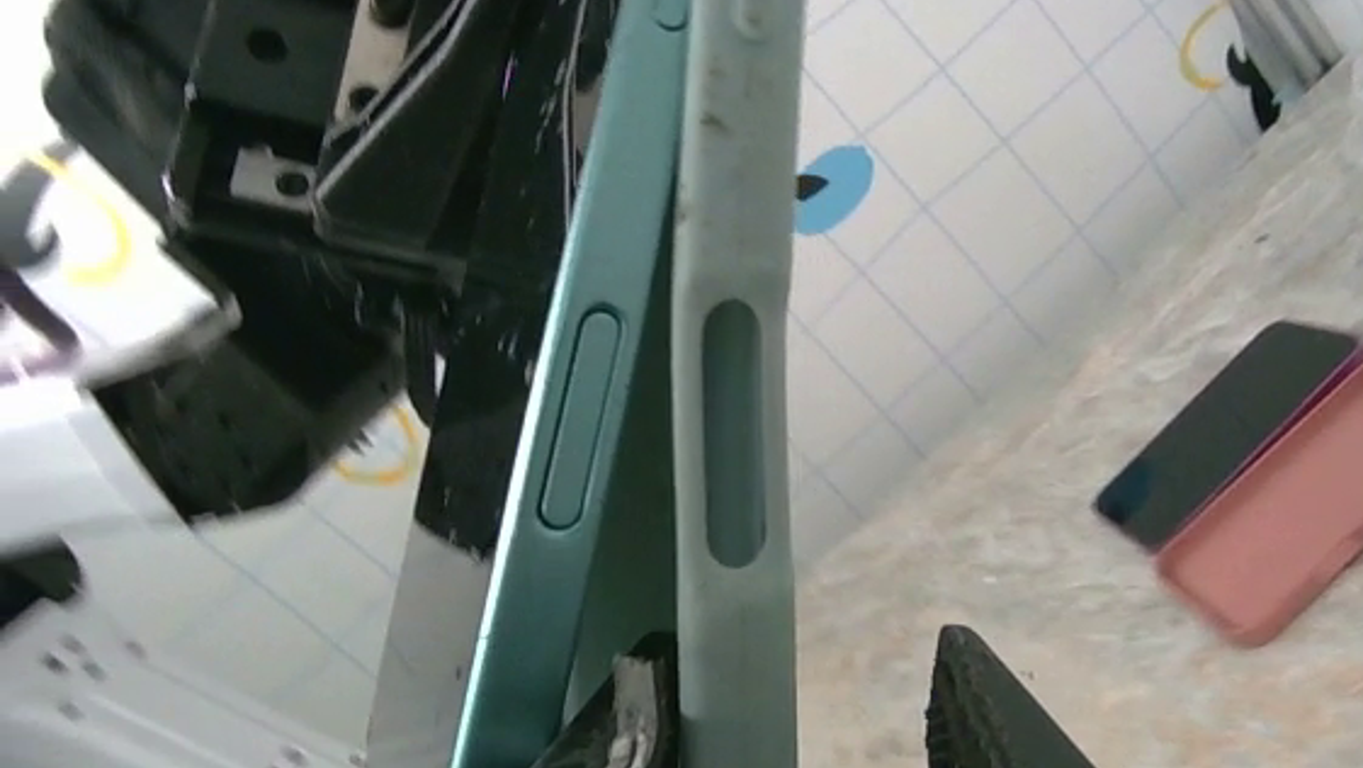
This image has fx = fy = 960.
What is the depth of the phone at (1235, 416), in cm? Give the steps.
Real span ≈ 14.6 cm
Edges: (1117, 526), (1329, 329)
Span in pixels = √((1329 - 1117)² + (526 - 329)²) = 289 px
Depth = focal length · real span / span in pixels = 960 · 14.6 / 289 = 48.5 cm
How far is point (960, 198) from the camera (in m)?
0.76
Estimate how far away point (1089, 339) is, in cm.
67.8
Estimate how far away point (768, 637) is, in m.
0.08
